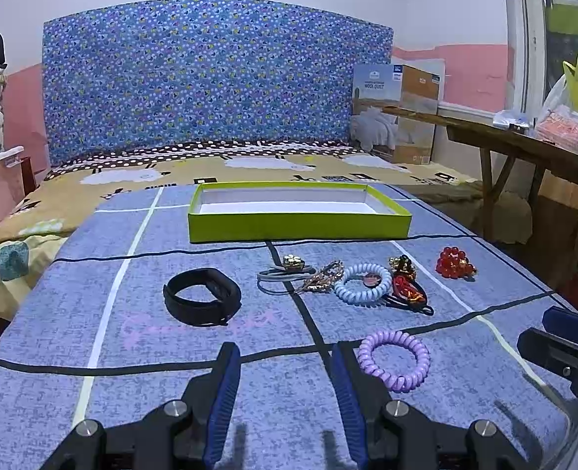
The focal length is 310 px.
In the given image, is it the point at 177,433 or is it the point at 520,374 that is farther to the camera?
the point at 520,374

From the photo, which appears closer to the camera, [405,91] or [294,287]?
[294,287]

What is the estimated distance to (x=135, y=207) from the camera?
451mm

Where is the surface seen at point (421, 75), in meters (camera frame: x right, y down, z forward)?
(0.660, -0.823, 1.282)

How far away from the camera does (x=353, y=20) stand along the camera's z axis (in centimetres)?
146.2

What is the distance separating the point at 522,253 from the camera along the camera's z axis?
41.63 inches

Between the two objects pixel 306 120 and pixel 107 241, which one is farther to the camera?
pixel 306 120

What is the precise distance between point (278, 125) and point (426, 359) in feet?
5.168

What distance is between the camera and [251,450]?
121 millimetres

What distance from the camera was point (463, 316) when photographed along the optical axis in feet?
0.761

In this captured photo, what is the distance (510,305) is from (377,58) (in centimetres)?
181.1

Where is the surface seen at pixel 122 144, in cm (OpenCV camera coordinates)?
(-82.9, -48.1, 132.5)

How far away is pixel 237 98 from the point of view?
145.3 centimetres

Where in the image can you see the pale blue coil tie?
(362,282)

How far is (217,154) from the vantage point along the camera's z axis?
130.8 cm

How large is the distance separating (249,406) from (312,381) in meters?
0.042

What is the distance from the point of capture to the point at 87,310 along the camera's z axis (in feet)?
0.678

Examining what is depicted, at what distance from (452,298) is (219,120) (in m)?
1.470
